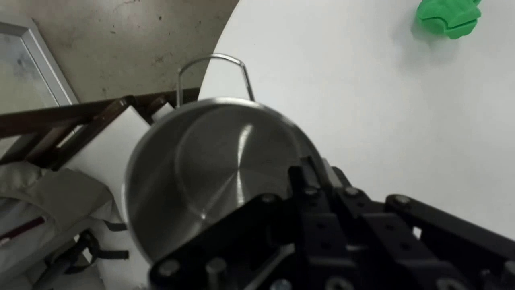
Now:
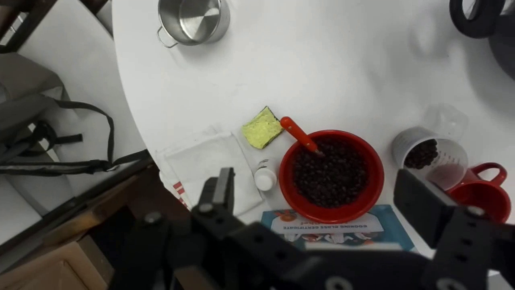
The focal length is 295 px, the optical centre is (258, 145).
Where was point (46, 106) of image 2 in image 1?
[93, 225]
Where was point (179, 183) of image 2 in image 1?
out of view
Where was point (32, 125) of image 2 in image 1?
[77, 236]
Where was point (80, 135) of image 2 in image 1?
[127, 252]
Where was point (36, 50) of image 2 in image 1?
[87, 163]
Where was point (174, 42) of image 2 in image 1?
hidden
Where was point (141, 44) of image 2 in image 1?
hidden
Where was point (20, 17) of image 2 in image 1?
[74, 130]
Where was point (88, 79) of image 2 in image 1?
hidden
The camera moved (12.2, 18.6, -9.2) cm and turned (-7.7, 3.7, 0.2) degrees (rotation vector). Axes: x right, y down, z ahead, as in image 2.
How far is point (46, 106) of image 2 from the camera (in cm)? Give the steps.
In image 1: (93, 225)
Lens distortion: small
With the camera's turn undone = (93, 225) rotated by (7.7, -3.7, -0.2) degrees = (72, 187)
Parallax in y = 187 - 106 = 81 px
Pixels from centre = 187 - 145 = 42 px
Depth = (focal length × move down - pixels from centre × move ahead) / parallax = (295 × 18.6 - 42 × (-9.2)) / 81 = (5487 - (-386.4)) / 81 = 5873.4 / 81 = 72.5 cm
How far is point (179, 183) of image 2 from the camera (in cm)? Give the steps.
In image 1: out of view, so can't triangulate
Estimated depth ≈ 58.8 cm
